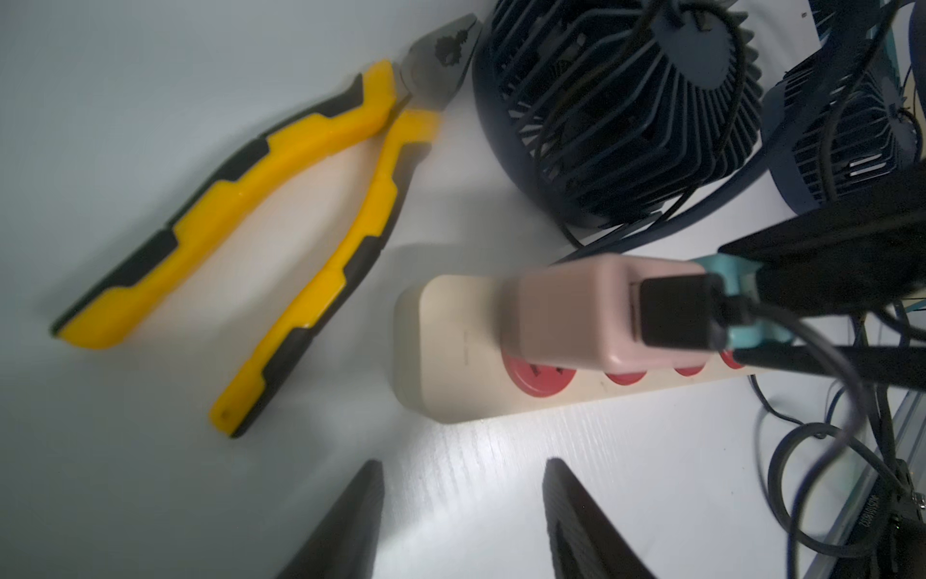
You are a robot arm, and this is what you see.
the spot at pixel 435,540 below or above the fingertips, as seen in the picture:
below
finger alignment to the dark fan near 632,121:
61 millimetres to the right, 85 millimetres up
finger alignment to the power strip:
2 millimetres to the left, 16 millimetres up
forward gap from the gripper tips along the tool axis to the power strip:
18 millimetres
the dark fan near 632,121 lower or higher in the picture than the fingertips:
higher
